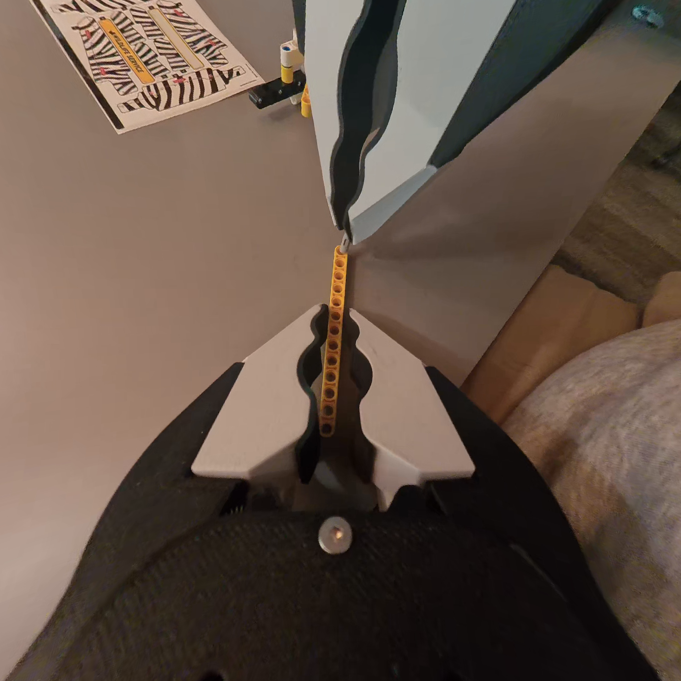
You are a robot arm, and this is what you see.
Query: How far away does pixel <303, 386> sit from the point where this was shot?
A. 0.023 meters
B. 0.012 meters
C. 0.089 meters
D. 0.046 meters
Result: C. 0.089 meters
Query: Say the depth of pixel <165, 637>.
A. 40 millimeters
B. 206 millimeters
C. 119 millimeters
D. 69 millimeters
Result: A. 40 millimeters
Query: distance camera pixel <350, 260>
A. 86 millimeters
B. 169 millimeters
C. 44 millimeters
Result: B. 169 millimeters
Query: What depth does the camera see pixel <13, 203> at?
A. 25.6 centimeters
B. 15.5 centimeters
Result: B. 15.5 centimeters
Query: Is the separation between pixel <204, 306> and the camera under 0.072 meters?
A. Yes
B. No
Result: B. No
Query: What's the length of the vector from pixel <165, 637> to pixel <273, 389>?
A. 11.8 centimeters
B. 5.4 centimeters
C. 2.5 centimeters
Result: B. 5.4 centimeters
